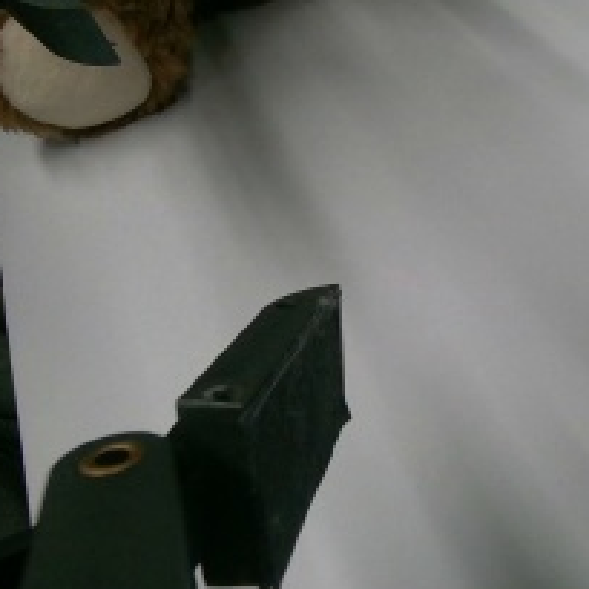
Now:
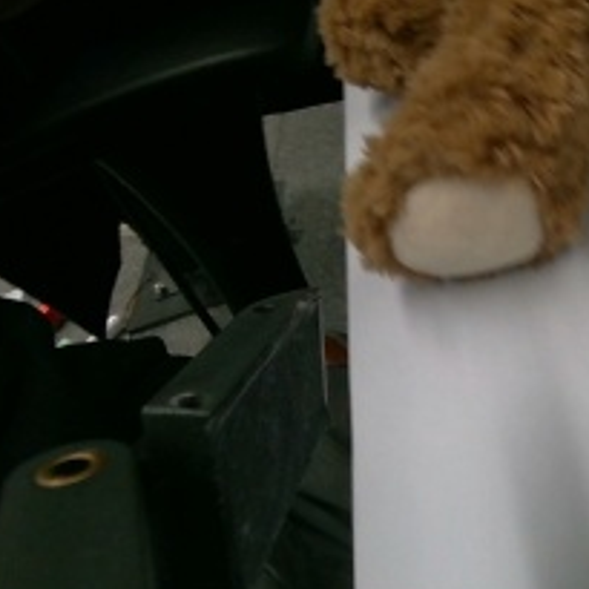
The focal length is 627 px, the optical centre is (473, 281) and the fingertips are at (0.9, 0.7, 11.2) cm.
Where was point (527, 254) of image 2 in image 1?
[145, 98]
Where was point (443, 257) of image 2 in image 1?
[66, 105]
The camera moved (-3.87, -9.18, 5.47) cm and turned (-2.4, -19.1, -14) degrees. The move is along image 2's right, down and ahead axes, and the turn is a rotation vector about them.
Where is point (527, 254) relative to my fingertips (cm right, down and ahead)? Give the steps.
In image 1: (145, 98)
Lens distortion: small
Without the rotation = (145, 98) rotated by (2.4, 19.1, 14) degrees = (425, 44)
Parallax in y = 44 − 254 = -210 px
Pixels from centre = 44 − 281 = -237 px
Depth = (focal length × move down − pixels from centre × move ahead) / parallax = (627 × (-9.18) − (-237) × 5.47) / (-210) = (-5755.86 − (-1296.39)) / (-210) = -4459.47 / (-210) = 21.2 cm
Right of the camera = (x − centre x) × depth / focal length = (527 − 473) × 21.2 / 627 = 1.8 cm
Down from the camera = (y − centre y) × depth / focal length = (254 − 281) × 21.2 / 627 = -0.9 cm
Offset = (right, down, depth) − fingertips = (1.8, -0.9, 21.2) − (0.9, 0.7, 11.2) = (0.9, -1.6, 10.0) cm
Between the fingers? no
